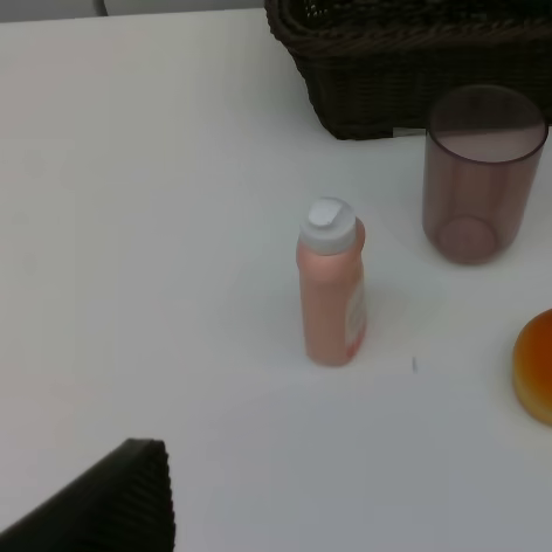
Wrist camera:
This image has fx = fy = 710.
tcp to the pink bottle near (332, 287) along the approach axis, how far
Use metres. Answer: 0.221 metres
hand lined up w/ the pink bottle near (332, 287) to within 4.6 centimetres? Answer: no
